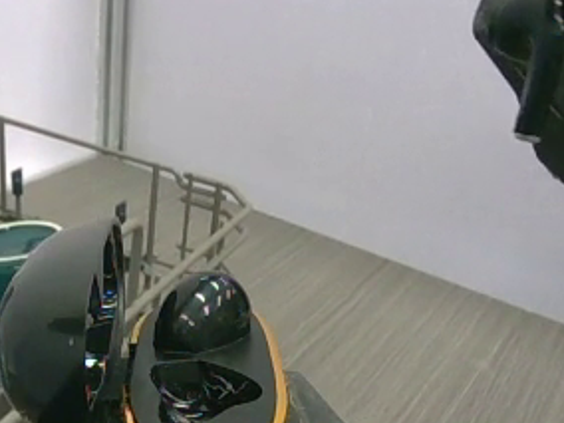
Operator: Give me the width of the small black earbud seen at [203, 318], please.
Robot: approx. 14 millimetres
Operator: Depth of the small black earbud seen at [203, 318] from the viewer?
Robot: approx. 121 millimetres
